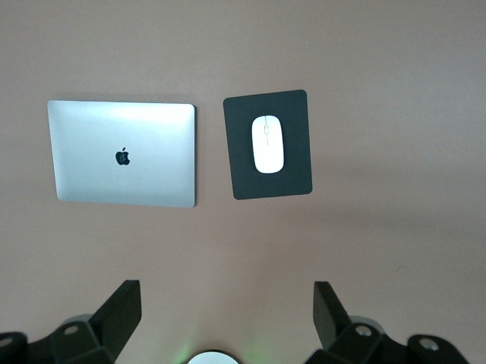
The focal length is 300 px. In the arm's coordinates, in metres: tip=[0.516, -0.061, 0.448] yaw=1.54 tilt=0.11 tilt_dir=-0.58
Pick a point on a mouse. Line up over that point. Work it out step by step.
Mouse: at (267, 138)
Where the gripper would land: (252, 176)
Error right in the picture: about 0.031 m
Error up in the picture: about 0.078 m
Picture right, in the arm's axes = (cos(yaw), sin(yaw)) = (cos(1.54), sin(1.54)) = (0.031, 1.000)
Picture up, in the arm's axes = (-sin(yaw), cos(yaw)) = (-1.000, 0.031)
Move = error right * picture right + error up * picture up = 0.031 * (0.031, 1.000) + 0.078 * (-1.000, 0.031) = (-0.077, 0.033) m
Goal = tip + move = (0.516, -0.061) + (-0.077, 0.033) = (0.439, -0.028) m
Length of the move = sqrt((-0.077)^2 + 0.033^2) = 0.084 m
Already lined up (within 0.02 m)? 0.084 >= 0.02, so no
